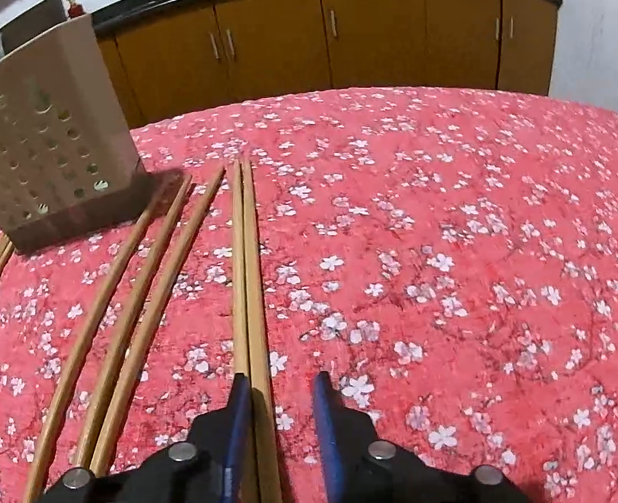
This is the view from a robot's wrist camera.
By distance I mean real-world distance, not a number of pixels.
Prompt: Can you measure point (x=155, y=356) to point (x=306, y=487)? No need to be exact. Spell it out.
Response: eighty-nine millimetres

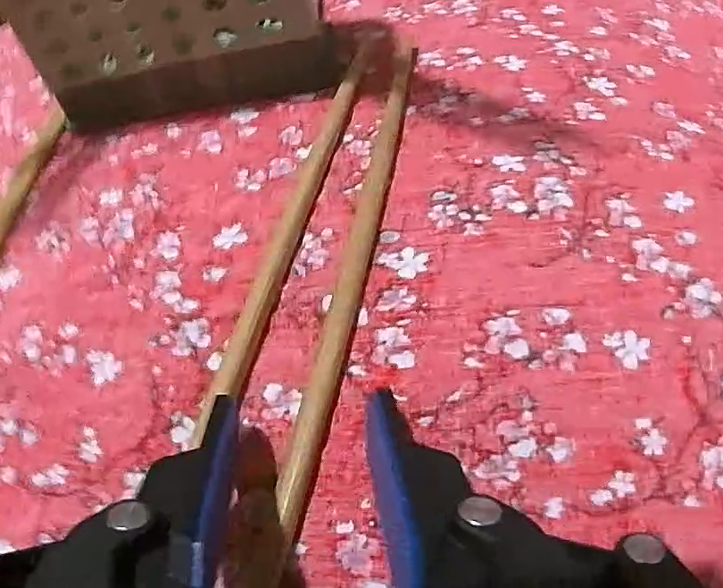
Prompt: Can you measure point (x=418, y=373) to point (x=586, y=501)? No need to be exact. Spell it out.
Response: fifty-three millimetres

